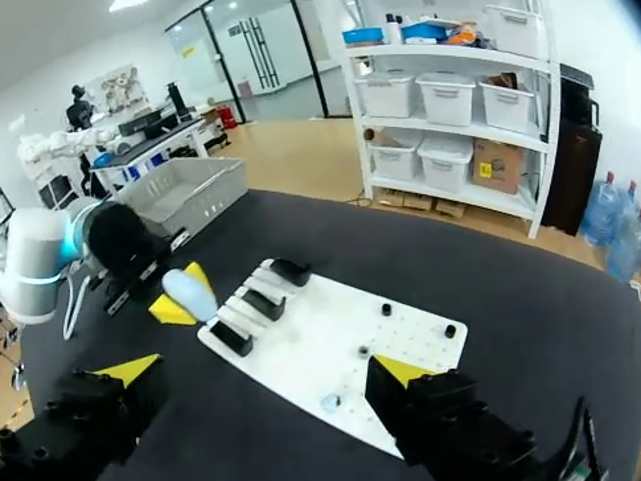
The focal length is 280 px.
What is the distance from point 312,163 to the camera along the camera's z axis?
251.7cm

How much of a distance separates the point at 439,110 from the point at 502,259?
1158 mm

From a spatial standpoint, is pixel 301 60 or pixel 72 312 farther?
pixel 301 60

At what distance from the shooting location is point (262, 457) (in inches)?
8.02

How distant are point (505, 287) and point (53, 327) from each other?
0.818m

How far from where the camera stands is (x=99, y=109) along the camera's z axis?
2964 millimetres

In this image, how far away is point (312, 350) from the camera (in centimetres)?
28.9

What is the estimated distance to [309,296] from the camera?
348mm

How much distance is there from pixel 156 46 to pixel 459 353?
5.478m

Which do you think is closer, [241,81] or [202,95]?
[241,81]

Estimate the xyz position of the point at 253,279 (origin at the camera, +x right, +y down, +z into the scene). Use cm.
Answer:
(-9.5, 5.5, 38.7)

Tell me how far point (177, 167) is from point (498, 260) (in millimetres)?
824

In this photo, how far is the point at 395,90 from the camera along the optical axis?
4.205 ft

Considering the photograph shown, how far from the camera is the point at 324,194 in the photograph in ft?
6.717

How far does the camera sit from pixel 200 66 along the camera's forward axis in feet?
12.321

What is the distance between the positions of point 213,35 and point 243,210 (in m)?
4.381

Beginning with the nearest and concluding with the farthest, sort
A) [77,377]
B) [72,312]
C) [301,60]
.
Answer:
[77,377] < [72,312] < [301,60]

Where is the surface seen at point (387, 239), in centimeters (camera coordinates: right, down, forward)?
(10.2, -0.2, 41.7)

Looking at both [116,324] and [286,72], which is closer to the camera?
[116,324]

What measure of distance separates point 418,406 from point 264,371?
0.246 meters

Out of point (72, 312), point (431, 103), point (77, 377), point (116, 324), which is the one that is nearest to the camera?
point (77, 377)

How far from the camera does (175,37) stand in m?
3.425

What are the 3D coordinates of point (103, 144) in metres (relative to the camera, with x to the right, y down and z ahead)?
(-1.319, -0.649, 1.293)
